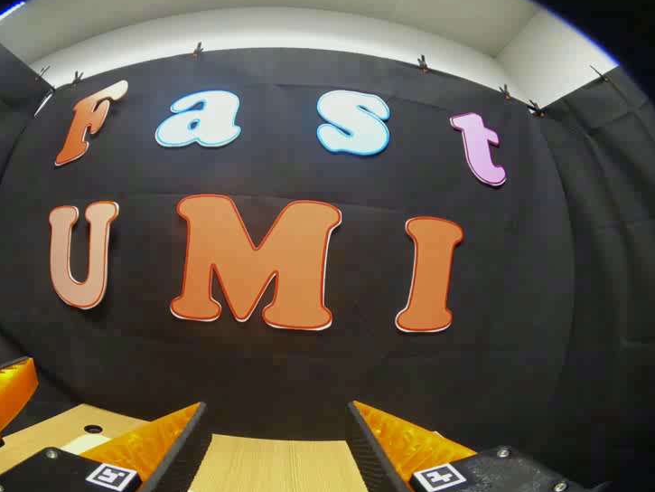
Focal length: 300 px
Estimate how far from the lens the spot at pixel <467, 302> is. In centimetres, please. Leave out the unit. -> 67.6
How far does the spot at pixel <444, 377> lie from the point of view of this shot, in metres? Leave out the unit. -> 0.645
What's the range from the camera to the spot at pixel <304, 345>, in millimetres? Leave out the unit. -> 591
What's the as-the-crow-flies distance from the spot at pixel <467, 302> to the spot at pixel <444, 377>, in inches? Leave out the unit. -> 9.0
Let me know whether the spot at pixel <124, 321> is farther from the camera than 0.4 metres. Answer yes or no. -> Yes.
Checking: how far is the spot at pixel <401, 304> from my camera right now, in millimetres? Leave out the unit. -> 641
